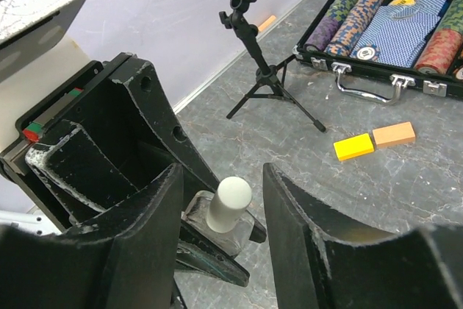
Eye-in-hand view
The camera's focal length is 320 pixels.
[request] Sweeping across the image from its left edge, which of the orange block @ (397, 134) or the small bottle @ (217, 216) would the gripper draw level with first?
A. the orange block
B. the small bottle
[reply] B. the small bottle
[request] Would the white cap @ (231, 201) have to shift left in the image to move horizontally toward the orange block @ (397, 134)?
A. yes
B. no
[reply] B. no
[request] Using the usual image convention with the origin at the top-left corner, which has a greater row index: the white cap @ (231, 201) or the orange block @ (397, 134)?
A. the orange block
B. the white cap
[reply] B. the white cap
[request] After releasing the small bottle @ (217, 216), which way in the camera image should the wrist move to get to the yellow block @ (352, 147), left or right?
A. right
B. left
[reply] A. right
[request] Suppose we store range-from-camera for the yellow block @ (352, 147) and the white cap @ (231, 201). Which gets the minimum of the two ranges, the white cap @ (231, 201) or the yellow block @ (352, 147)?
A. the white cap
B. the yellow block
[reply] A. the white cap
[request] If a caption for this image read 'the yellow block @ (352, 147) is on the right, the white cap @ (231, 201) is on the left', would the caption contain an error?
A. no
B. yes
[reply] A. no
